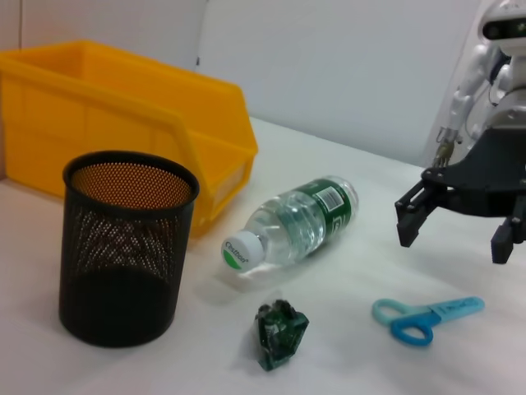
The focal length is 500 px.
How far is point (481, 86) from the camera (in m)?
2.22
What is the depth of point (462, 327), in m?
0.43
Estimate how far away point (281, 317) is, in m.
0.34
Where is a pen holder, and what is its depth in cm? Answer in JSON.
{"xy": [127, 248], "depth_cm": 29.8}
